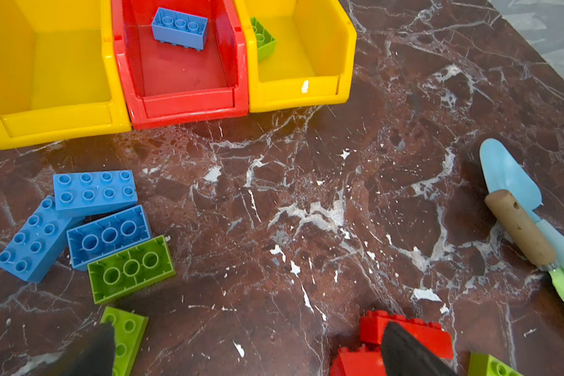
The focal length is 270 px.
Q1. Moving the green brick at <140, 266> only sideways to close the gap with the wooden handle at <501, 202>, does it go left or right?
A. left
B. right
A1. B.

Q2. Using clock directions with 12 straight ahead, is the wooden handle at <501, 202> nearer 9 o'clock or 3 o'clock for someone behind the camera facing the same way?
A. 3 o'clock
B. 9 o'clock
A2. A.

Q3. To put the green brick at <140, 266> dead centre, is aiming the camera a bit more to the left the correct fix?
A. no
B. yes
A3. B.

